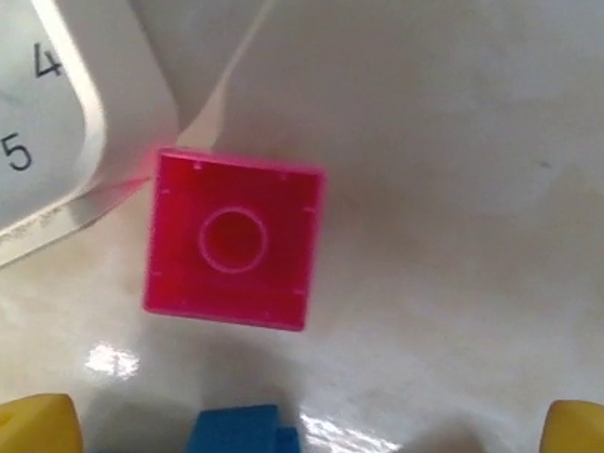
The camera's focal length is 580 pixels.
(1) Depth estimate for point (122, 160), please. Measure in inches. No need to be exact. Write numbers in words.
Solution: four inches
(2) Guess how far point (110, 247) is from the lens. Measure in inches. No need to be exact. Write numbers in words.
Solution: five inches
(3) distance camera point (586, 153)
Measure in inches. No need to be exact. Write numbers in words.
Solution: five inches
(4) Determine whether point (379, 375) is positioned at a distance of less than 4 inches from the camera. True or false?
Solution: false
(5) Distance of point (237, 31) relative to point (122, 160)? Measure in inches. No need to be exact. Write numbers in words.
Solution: two inches
